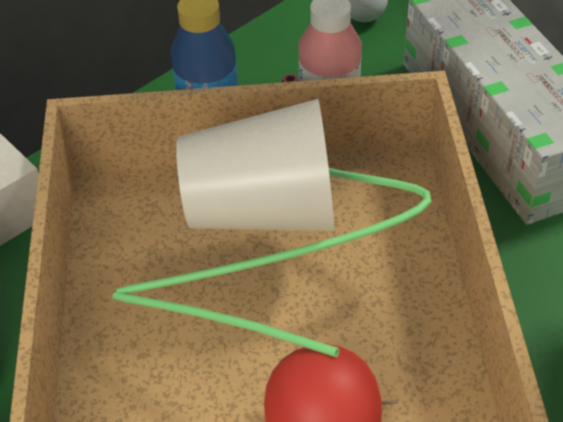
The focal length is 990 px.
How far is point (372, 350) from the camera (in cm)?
66.7
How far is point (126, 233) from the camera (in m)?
0.74
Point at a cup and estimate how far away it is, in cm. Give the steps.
Pixel: (258, 173)
Endpoints: (179, 183), (327, 164)
Apparent size = sqrt((327 - 179)**2 + (183 - 164)**2) = 149 px
Real size ~ 9.6 cm
Depth = focal length * real size / apparent size = 990 * 9.6 / 149 = 63.8 cm
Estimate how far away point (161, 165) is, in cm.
78.8
